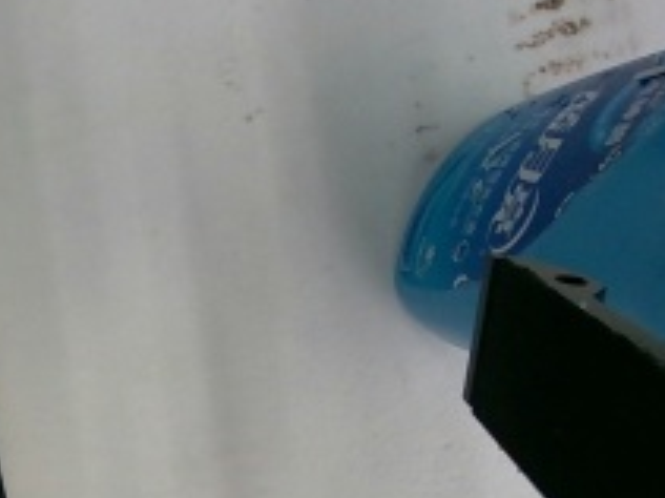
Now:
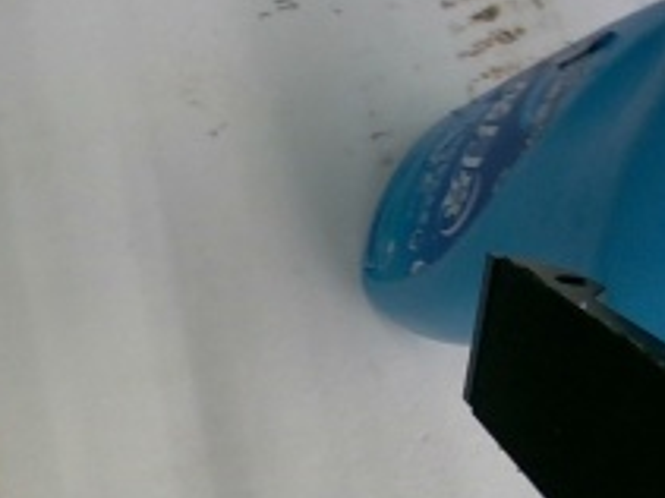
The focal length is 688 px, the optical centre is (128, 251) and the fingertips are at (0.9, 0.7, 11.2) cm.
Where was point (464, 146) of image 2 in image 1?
[522, 156]
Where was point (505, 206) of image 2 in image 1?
[570, 233]
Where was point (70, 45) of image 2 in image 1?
[103, 16]
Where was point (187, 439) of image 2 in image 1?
[202, 433]
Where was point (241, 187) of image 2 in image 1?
[273, 177]
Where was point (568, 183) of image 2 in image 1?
[647, 225]
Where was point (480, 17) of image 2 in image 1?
[543, 5]
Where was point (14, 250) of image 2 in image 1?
[35, 231]
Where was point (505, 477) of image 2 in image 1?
[515, 482]
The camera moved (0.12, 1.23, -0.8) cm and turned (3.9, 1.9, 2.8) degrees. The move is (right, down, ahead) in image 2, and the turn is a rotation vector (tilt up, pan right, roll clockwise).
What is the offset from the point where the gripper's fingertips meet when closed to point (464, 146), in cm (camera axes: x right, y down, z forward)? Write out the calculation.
Match in image 1: (522, 156)
Lens distortion: small
Corrected for the turn = (522, 156) rotated by (-3.9, -1.9, -2.8) degrees = (486, 187)
Disparity in y = 187 - 146 = 41 px
Pixels from centre = 187 - 251 = -64 px
Depth = (focal length · move down - pixels from centre · move ahead) / disparity = (688 · 1.23 - (-64) · (-0.8)) / 41 = (846.24 - 51.2) / 41 = 795.04 / 41 = 19.4 cm
Right of the camera = (x - centre x) · depth / focal length = (464 - 128) · 19.4 / 688 = 9.5 cm
Down from the camera = (y - centre y) · depth / focal length = (146 - 251) · 19.4 / 688 = -3.0 cm
From the fingertips = (right, down, depth) - fingertips = (9.5, -3.0, 19.4) - (0.9, 0.7, 11.2) = (8.6, -3.7, 8.2) cm
Between the fingers? no
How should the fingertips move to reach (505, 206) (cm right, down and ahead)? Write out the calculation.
Match in image 1: (570, 233)
Lens distortion: small
Corrected for the turn = (570, 233) rotated by (-3.9, -1.9, -2.8) degrees = (538, 259)
Disparity in y = 259 - 206 = 53 px
Pixels from centre = 259 - 251 = 8 px
Depth = (focal length · move down - pixels from centre · move ahead) / disparity = (688 · 1.23 - 8 · (-0.8)) / 53 = (846.24 - (-6.4)) / 53 = 852.64 / 53 = 16.1 cm
Right of the camera = (x - centre x) · depth / focal length = (505 - 128) · 16.1 / 688 = 8.8 cm
Down from the camera = (y - centre y) · depth / focal length = (206 - 251) · 16.1 / 688 = -1.1 cm
From the fingertips = (right, down, depth) - fingertips = (8.8, -1.1, 16.1) - (0.9, 0.7, 11.2) = (7.9, -1.8, 4.9) cm
Between the fingers? no
